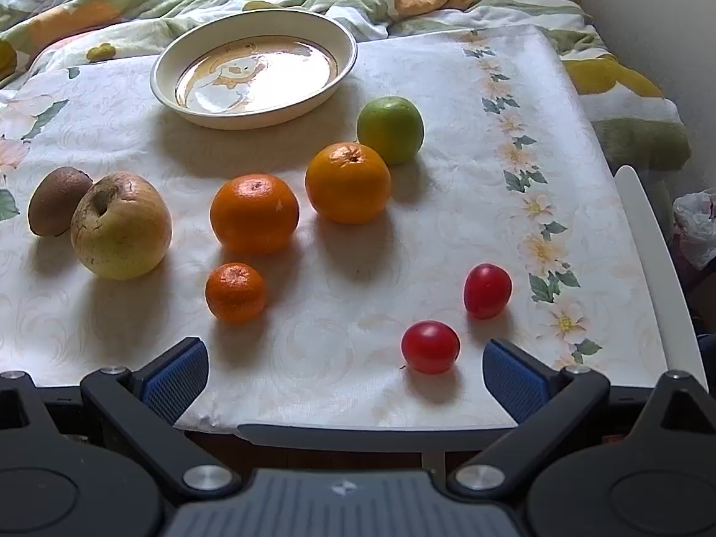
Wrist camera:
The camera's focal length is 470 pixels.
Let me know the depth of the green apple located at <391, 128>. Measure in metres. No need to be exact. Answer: Close to 0.34 metres.
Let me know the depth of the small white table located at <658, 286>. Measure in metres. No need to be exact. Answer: Close to 0.26 metres.
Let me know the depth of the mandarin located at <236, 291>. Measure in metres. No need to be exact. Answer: Close to 0.26 metres.
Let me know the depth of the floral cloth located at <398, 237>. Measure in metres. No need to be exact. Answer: Close to 0.32 metres.
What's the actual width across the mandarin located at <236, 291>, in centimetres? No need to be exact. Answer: Somewhere near 4 centimetres.
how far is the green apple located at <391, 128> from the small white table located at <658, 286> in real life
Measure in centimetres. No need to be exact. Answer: ~22 centimetres
